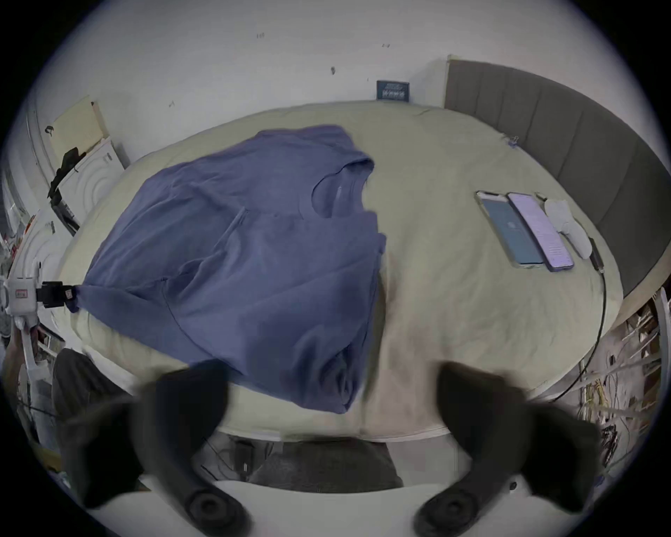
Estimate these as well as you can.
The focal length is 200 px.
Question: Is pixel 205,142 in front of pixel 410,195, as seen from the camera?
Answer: Nope

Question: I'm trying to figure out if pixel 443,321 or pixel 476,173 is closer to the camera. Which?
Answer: Pixel 443,321

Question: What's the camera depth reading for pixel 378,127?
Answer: 16.5 inches

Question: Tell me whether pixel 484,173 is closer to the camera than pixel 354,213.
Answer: Nope

